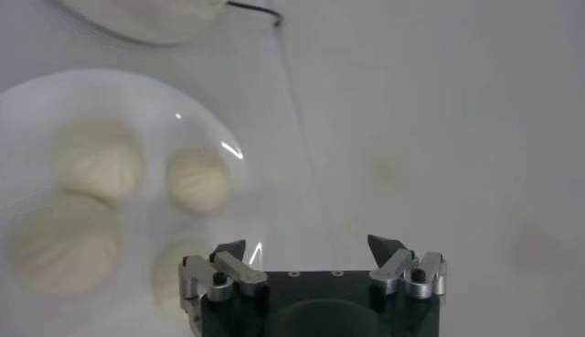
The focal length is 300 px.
What's the z-distance of point (390, 233) from the camera, in millimetres? Roughly is fine. Leave out the unit. Answer: 511
Depth reading at point (202, 204), in millimetres? Roughly is fine. Leave out the unit. Answer: 379
Which of the two, point (106, 88) or point (352, 19), is further from the camera? Answer: point (352, 19)
